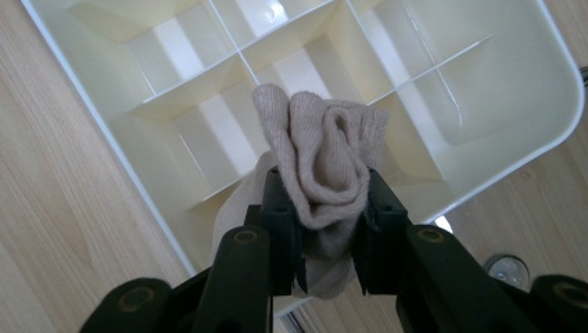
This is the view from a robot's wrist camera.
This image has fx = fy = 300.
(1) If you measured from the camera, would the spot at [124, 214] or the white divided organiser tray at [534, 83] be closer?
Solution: Closer: the white divided organiser tray at [534, 83]
